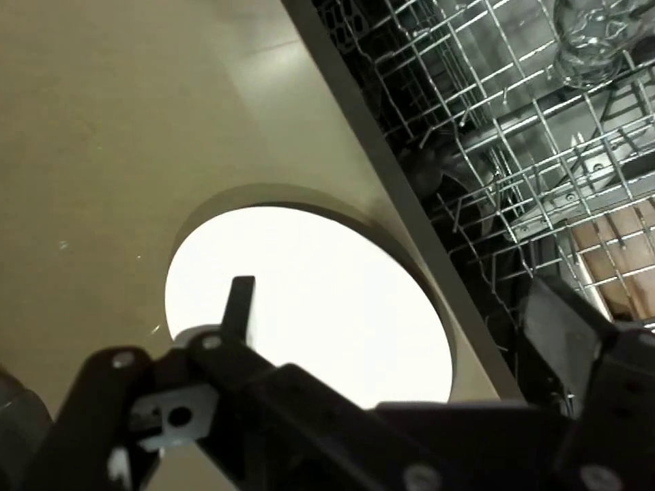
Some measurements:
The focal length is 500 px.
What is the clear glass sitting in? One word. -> Rack
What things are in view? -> A white plate, a counter, a wire rack, a clear glass and black gripper parts are in view.
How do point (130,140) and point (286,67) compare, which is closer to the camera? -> point (286,67)
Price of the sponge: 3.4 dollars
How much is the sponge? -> The sponge costs 3.4 dollars.
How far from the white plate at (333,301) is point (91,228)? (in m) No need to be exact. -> 0.20
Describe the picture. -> A robot gripper is over a round white object on a flat surface, beside an open dishwasher rack with a clear glass in it.
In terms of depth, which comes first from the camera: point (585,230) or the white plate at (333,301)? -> white plate at (333,301)
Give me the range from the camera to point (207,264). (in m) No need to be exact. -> 0.33
